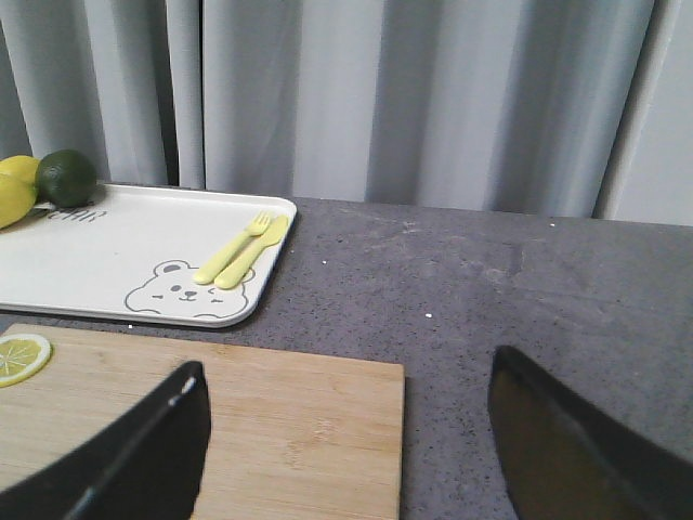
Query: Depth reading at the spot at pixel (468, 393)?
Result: around 16.5 in
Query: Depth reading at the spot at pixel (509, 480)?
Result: around 4.1 in
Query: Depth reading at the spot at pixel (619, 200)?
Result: around 27.0 in
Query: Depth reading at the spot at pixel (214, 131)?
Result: around 28.0 in
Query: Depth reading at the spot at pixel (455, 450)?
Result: around 14.6 in
